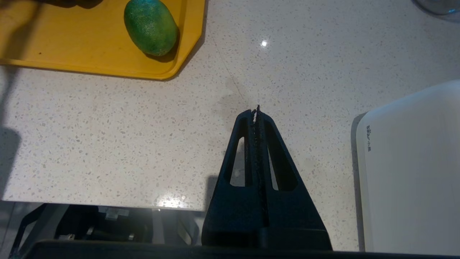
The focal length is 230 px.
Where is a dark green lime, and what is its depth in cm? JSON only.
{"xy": [151, 26], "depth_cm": 27.5}
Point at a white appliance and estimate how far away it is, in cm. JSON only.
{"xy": [409, 169], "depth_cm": 22.8}
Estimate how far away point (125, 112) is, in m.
0.304
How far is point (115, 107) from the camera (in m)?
0.304
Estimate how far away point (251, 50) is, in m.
0.348
